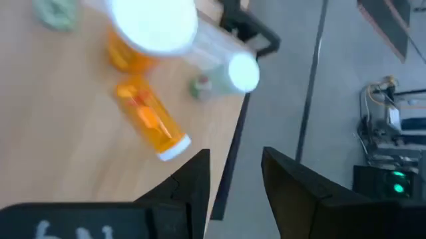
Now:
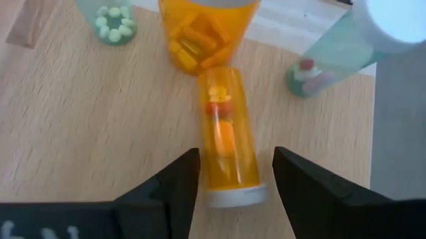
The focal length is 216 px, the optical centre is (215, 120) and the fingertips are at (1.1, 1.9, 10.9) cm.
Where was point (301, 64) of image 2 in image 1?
[199, 79]
